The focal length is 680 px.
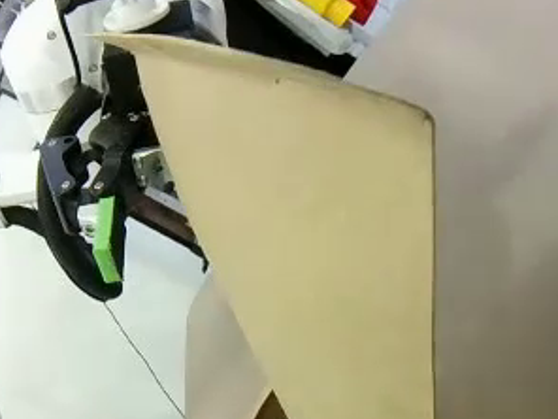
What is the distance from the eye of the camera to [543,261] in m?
0.349

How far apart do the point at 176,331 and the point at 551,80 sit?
1582mm

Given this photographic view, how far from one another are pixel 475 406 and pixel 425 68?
0.357 meters

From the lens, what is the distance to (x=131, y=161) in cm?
36.1

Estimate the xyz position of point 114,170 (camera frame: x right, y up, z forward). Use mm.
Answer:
(-87, 21, 353)

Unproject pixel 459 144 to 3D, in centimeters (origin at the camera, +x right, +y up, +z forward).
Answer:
(13.1, 4.9, 48.8)

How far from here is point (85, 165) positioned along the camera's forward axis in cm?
37.2

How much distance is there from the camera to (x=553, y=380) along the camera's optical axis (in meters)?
0.301

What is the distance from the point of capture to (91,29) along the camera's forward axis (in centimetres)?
40.0

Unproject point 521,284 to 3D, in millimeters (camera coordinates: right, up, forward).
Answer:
(132, -40, 356)

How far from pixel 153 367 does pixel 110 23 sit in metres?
1.506

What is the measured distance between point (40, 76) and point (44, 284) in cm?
140.2

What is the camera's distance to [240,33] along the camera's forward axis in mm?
1729

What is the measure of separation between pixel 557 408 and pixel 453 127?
269mm

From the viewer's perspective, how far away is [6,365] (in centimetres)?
158.7

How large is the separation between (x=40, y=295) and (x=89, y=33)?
4.730ft

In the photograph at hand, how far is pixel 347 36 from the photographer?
1.726 metres

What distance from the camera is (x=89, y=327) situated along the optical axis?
174.7 centimetres
